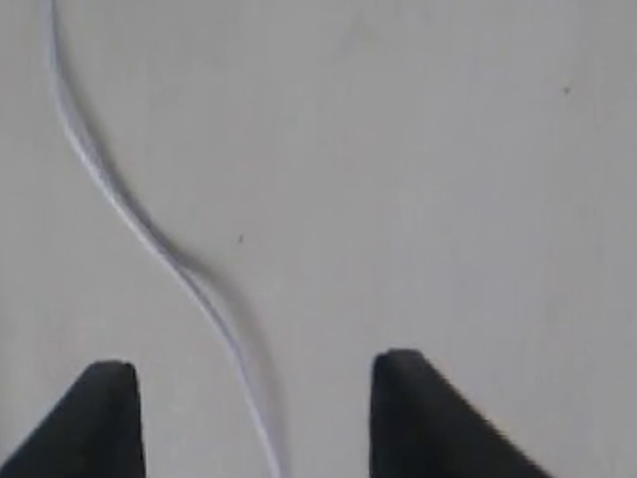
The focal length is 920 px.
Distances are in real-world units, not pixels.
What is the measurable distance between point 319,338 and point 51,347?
0.173 feet

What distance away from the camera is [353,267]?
18.6cm

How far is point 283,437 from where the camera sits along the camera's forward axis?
0.19 meters

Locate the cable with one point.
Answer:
(72, 111)

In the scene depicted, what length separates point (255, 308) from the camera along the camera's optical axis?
184mm

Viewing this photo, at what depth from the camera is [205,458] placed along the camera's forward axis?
0.19 m

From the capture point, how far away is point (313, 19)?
172 millimetres

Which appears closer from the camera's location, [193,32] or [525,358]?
[193,32]

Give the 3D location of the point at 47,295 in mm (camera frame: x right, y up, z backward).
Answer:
(-51, -11, -174)

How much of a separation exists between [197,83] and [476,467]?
102 millimetres

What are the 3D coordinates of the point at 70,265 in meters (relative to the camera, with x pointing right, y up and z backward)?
(-0.047, -0.005, -0.173)

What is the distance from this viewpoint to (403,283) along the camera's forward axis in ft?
0.62

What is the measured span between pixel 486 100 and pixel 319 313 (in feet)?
0.18

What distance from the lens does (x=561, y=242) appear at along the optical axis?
19.5cm

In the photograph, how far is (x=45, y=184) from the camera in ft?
0.55
